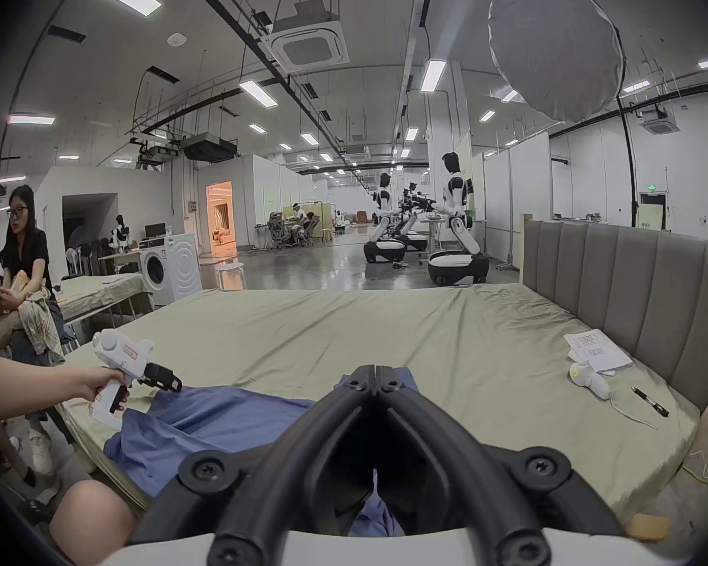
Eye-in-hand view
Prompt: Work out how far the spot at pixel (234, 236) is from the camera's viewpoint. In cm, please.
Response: 769.3 cm

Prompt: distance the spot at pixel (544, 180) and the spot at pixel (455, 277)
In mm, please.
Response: 1573 mm

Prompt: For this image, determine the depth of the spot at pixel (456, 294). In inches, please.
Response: 41.5 in

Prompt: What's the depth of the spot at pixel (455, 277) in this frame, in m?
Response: 2.560 m

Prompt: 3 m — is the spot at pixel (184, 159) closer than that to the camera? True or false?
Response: false

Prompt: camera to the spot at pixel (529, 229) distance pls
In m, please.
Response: 0.973 m

